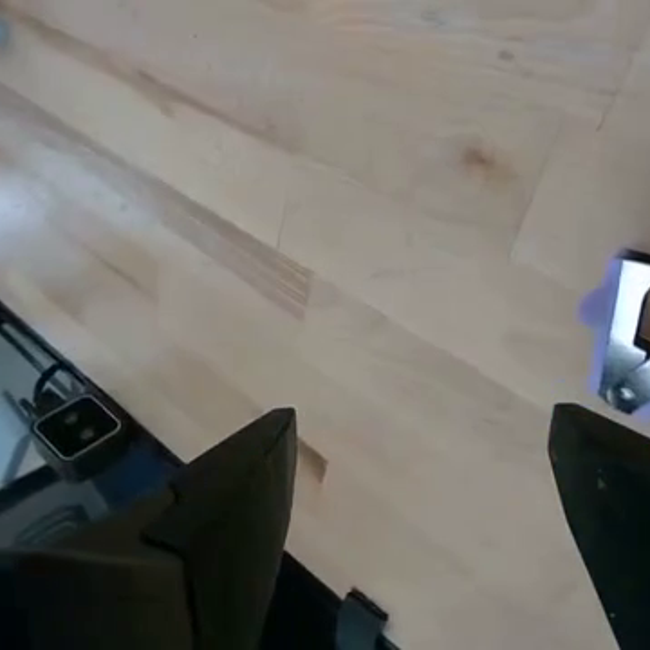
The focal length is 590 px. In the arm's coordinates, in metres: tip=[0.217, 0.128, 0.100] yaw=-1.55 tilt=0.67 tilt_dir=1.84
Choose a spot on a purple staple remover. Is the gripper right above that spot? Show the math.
Purple staple remover: at (627, 345)
Where the gripper would land: (597, 266)
Offset right in the picture ≈ 0.017 m
Offset up in the picture ≈ -0.015 m
Picture right, in the arm's axes = (cos(yaw), sin(yaw)) = (cos(-1.55), sin(-1.55)) = (0.021, -1.000)
Picture up, in the arm's axes = (-sin(yaw), cos(yaw)) = (1.000, 0.021)
Move = offset right × picture right + offset up × picture up = 0.017 × (0.021, -1.000) + (-0.015) × (1.000, 0.021) = (-0.015, -0.017) m
Goal = tip + move = (0.217, 0.128) + (-0.015, -0.017) = (0.202, 0.111) m
Length of the move = √((-0.015)² + (-0.017)²) = 0.023 m
Lined up (within 0.02 m)? 0.023 ≥ 0.02, so no
